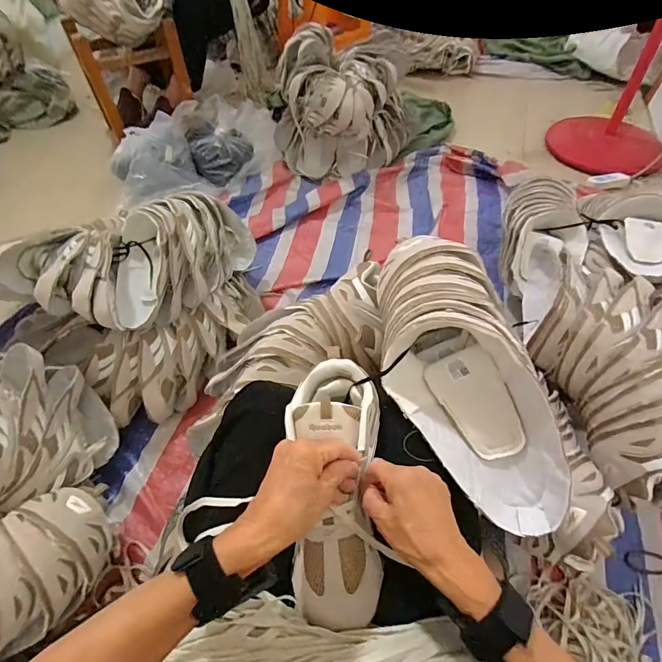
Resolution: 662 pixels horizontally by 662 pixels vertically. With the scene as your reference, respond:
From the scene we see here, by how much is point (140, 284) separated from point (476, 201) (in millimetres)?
993

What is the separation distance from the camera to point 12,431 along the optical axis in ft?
1.912

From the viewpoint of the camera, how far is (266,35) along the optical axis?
178.9 centimetres

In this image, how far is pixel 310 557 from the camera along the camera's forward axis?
0.369 m

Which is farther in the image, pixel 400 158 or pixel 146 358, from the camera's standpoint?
pixel 400 158

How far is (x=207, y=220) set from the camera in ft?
2.698

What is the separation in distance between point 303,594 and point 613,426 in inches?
18.39

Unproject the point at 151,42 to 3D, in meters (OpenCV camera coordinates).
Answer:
(-0.581, -0.935, 1.244)

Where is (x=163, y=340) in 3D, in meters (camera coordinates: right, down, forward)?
(-0.342, 0.018, 0.786)

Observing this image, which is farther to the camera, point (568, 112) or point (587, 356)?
point (568, 112)

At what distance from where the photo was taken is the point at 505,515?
42.6 centimetres

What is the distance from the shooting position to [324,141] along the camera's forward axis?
52.79 inches

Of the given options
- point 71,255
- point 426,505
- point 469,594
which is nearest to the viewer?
point 469,594

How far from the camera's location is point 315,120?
121.0 centimetres

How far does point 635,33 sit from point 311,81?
1.356m

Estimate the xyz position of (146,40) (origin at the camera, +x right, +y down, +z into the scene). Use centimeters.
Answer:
(-58.7, -92.4, 121.9)

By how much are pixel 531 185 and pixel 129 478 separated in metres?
1.173

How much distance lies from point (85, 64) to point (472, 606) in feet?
5.213

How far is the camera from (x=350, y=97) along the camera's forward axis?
1.070 m

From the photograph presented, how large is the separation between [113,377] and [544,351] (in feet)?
2.646

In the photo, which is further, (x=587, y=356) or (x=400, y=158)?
(x=400, y=158)

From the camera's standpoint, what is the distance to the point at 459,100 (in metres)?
1.510

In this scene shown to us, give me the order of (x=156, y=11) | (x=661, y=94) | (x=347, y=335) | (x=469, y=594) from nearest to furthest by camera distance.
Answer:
(x=469, y=594) < (x=347, y=335) < (x=156, y=11) < (x=661, y=94)
